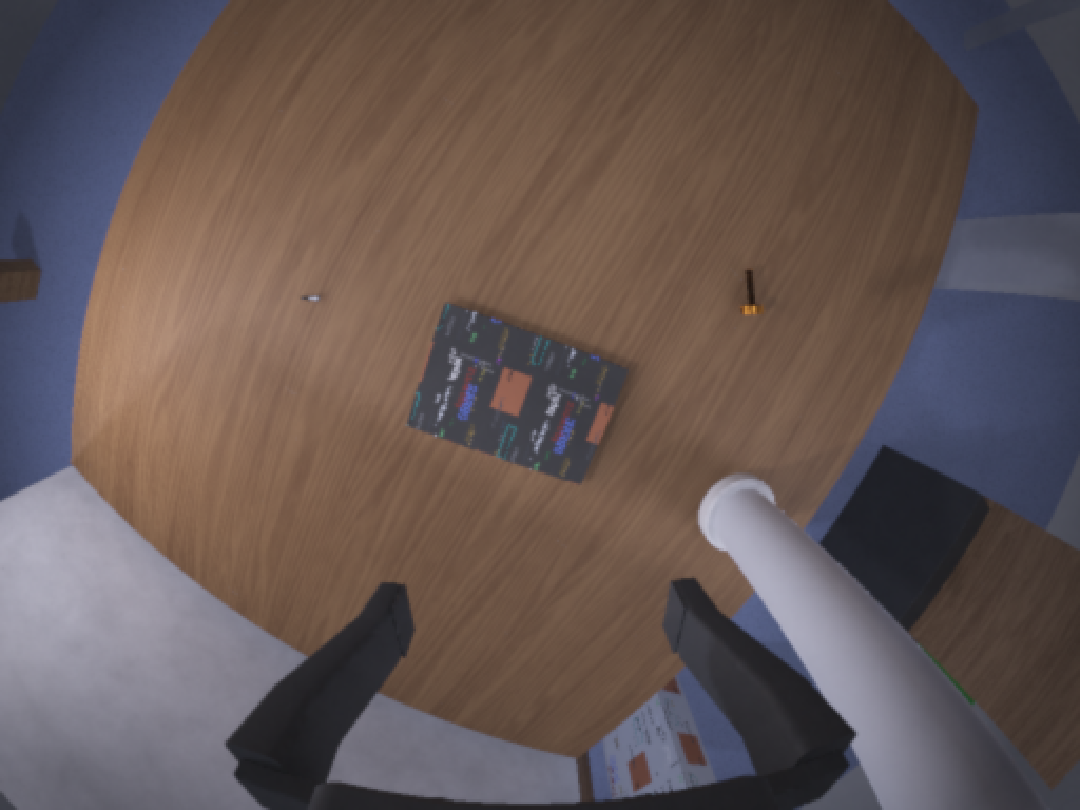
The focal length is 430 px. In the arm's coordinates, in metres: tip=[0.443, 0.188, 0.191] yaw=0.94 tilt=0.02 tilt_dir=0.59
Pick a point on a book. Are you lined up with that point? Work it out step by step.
Book: pixel (515, 395)
Spot straight below the gripper: (531, 409)
Error right in the picture ≈ -0.014 m
Error up in the picture ≈ 0.014 m
Picture right, in the arm's axes = (cos(yaw), sin(yaw)) = (cos(0.94), sin(0.94)) = (0.590, 0.808)
Picture up, in the arm's axes = (-sin(yaw), cos(yaw)) = (-0.808, 0.590)
Move = error right * picture right + error up * picture up = -0.014 * (0.590, 0.808) + 0.014 * (-0.808, 0.590) = (-0.020, -0.003) m
New position = tip + move = (0.443, 0.188) + (-0.020, -0.003) = (0.423, 0.185) m
Distance to move = sqrt((-0.020)^2 + (-0.003)^2) = 0.02022 m
Lined up (within 0.02 m)? 0.02022 >= 0.02, so no
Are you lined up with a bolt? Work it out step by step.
Bolt: pixel (751, 298)
Spot straight below the gripper: (531, 409)
Error right in the picture ≈ 0.217 m
Error up in the picture ≈ 0.109 m
Picture right, in the arm's axes = (cos(yaw), sin(yaw)) = (cos(0.94), sin(0.94)) = (0.590, 0.808)
Picture up, in the arm's axes = (-sin(yaw), cos(yaw)) = (-0.808, 0.590)
Move = error right * picture right + error up * picture up = 0.217 * (0.590, 0.808) + 0.109 * (-0.808, 0.590) = (0.040, 0.240) m
New position = tip + move = (0.443, 0.188) + (0.040, 0.240) = (0.483, 0.428) m
Distance to move = sqrt(0.040^2 + 0.240^2) = 0.243 m
Lined up (within 0.02 m)? 0.243 >= 0.02, so no
